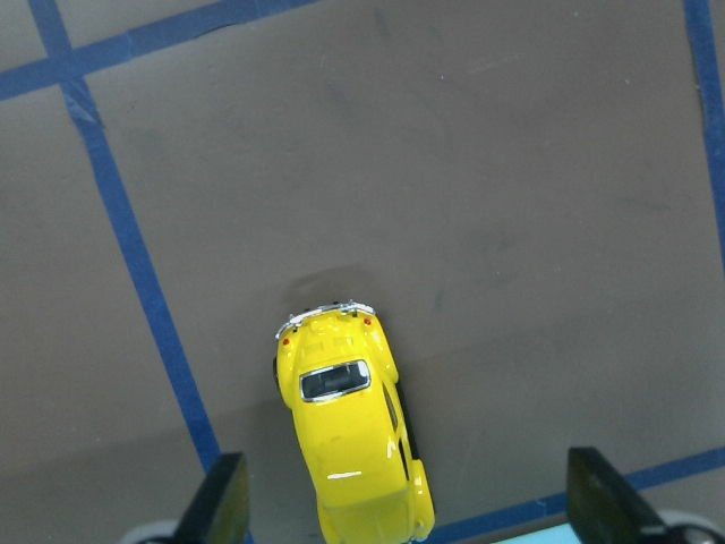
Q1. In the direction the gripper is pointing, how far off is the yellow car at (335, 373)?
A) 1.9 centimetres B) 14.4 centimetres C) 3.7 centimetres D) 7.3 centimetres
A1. C

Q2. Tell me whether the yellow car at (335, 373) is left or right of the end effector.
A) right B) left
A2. B

